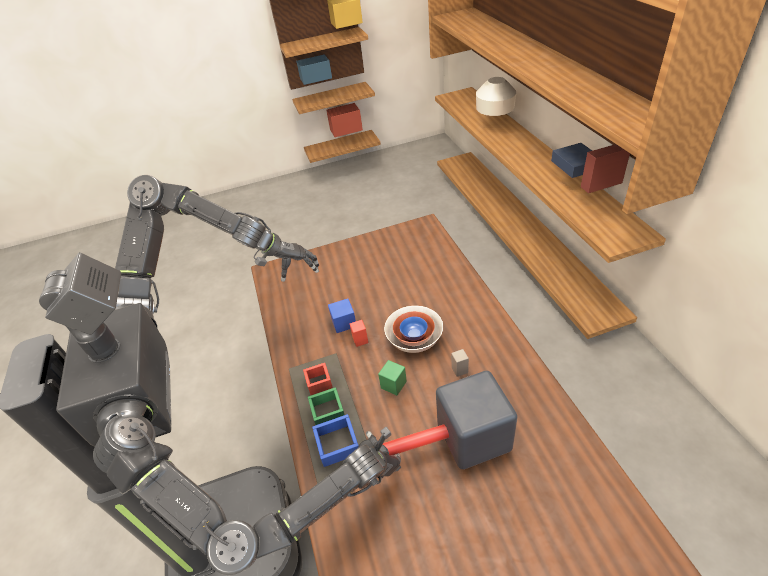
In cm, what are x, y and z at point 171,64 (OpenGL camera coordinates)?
(-141.0, 148.3, -332.4)

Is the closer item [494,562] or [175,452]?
[494,562]

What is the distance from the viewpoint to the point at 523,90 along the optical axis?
2.949 m

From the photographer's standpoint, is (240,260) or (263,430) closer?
(263,430)

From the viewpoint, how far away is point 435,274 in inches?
73.62

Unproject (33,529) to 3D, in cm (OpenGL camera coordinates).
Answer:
(-150.6, -103.8, -215.2)

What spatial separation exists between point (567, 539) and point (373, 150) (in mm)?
3548

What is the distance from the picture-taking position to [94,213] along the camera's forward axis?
3.792m

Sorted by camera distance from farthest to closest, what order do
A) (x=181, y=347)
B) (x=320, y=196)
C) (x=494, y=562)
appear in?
1. (x=320, y=196)
2. (x=181, y=347)
3. (x=494, y=562)

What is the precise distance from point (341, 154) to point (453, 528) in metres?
3.056

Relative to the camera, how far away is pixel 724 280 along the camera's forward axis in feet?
6.488

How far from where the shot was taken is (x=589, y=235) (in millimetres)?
2221

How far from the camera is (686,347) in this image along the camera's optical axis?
229.1cm

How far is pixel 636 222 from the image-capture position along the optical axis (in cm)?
225.2

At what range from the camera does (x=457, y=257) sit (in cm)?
192.6

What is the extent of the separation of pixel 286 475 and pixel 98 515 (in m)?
0.821

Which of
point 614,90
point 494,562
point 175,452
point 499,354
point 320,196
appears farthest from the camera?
point 320,196

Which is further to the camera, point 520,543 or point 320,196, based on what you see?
point 320,196

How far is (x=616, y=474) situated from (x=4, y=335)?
3.411m

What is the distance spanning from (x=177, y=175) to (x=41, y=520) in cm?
248.3

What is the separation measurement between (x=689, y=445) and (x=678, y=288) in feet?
2.210

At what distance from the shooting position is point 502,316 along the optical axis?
1.687m

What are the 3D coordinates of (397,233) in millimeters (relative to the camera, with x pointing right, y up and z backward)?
(56, 226, -2073)
